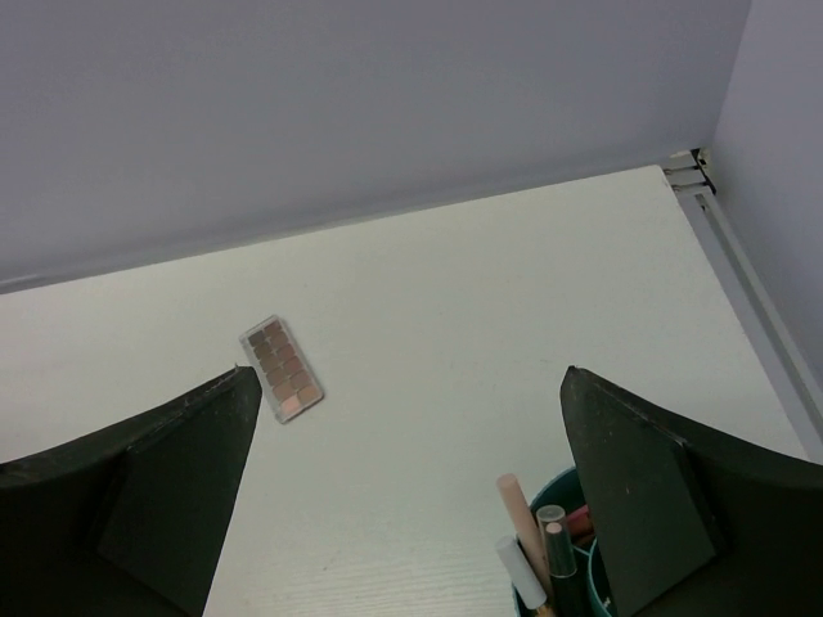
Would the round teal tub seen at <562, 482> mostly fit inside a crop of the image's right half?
yes

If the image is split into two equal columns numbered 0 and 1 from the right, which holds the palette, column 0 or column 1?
column 1

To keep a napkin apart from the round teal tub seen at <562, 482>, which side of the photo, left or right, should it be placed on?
left

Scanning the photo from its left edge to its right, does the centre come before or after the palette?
after

